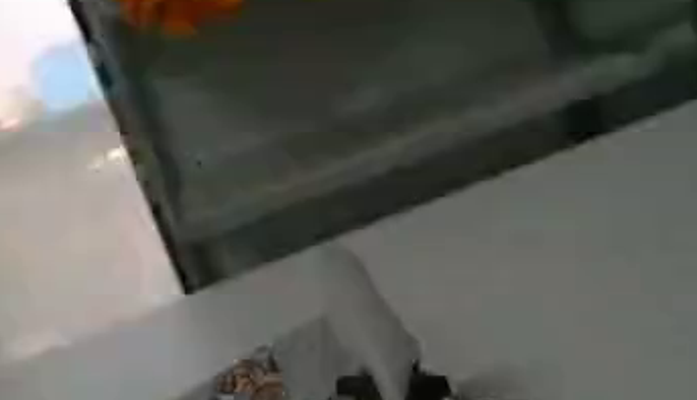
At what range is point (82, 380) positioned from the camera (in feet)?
1.48

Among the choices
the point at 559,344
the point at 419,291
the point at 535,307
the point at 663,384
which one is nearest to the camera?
the point at 663,384

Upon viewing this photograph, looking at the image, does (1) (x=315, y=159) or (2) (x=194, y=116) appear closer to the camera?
(1) (x=315, y=159)

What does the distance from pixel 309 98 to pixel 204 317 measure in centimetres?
101.3

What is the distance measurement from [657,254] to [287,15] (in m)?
1.16

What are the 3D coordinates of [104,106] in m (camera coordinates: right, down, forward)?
(-0.564, -0.215, 1.558)

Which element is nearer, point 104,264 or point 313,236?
point 313,236

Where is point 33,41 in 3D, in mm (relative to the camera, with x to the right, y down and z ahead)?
(-707, -354, 1512)

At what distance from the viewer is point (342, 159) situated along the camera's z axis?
115.2 centimetres

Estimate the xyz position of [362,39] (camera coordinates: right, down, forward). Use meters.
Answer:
(0.031, -0.346, 1.464)

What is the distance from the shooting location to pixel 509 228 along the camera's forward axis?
486mm

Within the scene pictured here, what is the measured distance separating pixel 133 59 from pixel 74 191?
412 millimetres

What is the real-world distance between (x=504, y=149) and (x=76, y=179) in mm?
1008

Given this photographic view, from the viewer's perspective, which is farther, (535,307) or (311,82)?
(311,82)

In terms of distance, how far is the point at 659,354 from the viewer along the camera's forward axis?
0.966 feet

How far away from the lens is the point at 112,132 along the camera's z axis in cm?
157.3

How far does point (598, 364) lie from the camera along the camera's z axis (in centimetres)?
30.2

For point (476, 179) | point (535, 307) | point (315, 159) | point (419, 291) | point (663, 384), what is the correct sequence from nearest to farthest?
point (663, 384)
point (535, 307)
point (419, 291)
point (315, 159)
point (476, 179)

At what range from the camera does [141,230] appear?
1.63m

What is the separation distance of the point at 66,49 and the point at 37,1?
11.7 cm

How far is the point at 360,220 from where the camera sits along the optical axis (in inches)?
59.20

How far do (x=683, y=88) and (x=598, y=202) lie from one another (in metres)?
0.89

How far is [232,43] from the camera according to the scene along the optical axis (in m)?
1.40
